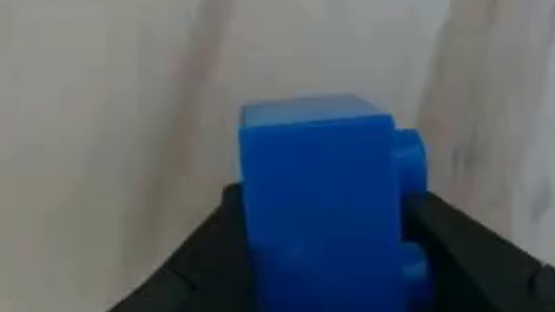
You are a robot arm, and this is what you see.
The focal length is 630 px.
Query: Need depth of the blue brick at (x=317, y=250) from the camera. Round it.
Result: 8 centimeters
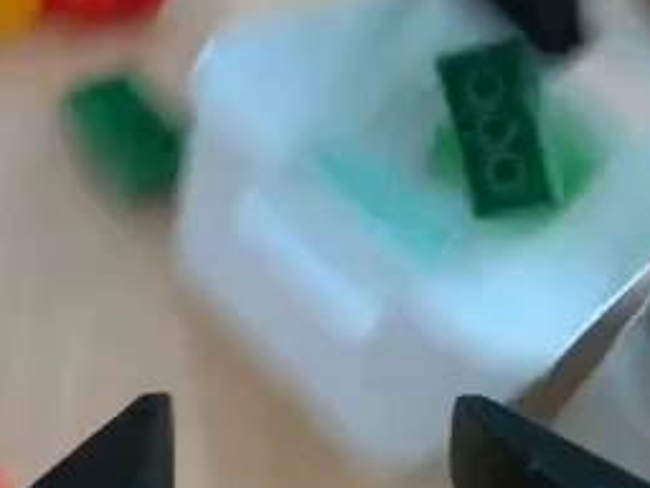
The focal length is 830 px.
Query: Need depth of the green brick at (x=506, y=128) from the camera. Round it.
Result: 31 centimeters
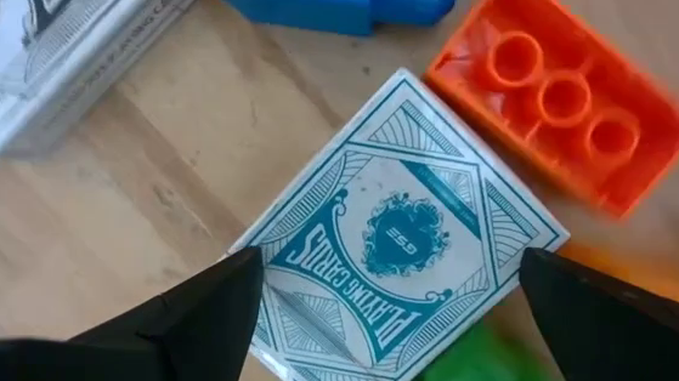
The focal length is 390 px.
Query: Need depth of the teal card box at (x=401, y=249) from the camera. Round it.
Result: 10 centimeters
